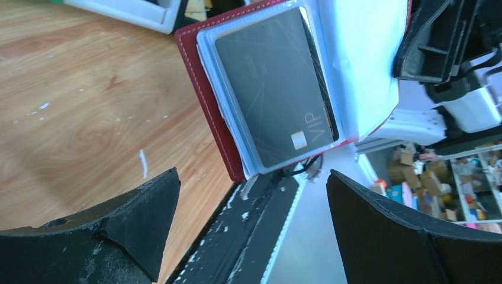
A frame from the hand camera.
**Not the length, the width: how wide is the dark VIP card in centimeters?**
5.2 cm.

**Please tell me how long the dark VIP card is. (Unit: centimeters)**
8.3 cm.

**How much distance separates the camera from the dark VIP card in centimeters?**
14.3 cm.

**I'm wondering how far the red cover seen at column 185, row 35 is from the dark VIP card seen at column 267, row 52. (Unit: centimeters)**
4.7 cm.

